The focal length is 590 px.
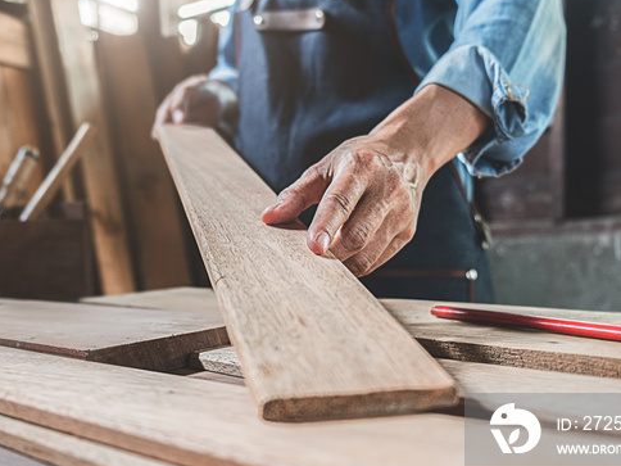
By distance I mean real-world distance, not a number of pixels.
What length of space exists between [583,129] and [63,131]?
8.90 ft

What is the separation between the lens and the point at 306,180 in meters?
0.82

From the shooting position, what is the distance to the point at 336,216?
744 mm

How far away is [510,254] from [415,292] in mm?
2296

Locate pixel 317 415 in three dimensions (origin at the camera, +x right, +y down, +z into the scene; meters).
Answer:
(0.00, 0.12, 0.38)

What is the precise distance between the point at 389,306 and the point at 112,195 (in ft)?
7.76

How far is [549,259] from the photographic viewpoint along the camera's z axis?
10.9 feet

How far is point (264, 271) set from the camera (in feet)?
2.07

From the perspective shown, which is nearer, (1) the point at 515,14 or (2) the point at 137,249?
(1) the point at 515,14

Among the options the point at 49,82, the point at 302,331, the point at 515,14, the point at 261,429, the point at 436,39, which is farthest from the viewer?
the point at 49,82

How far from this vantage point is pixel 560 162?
10.7 feet

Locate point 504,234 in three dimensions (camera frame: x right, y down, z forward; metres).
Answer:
(1.11, 0.01, 3.49)

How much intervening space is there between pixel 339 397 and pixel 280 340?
3.9 inches

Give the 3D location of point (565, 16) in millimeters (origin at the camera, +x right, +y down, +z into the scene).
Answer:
(1323, -1132, 3222)

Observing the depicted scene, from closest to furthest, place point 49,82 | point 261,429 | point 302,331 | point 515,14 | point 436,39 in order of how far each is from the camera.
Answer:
point 261,429 < point 302,331 < point 515,14 < point 436,39 < point 49,82

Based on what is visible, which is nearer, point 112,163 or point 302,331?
point 302,331

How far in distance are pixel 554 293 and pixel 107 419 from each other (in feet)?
10.7

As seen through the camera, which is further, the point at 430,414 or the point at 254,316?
the point at 254,316

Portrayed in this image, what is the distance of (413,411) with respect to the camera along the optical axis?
1.33ft

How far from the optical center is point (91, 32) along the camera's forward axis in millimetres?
3134

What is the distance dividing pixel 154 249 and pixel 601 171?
2.40 metres

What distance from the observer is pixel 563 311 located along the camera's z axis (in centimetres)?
80

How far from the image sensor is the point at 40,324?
0.79m
